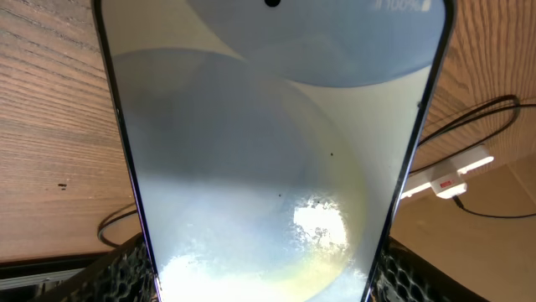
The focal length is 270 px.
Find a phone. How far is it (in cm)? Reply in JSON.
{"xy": [270, 91], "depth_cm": 6.3}
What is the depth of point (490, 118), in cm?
35.5
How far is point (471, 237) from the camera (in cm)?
78.1
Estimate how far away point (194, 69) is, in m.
0.061
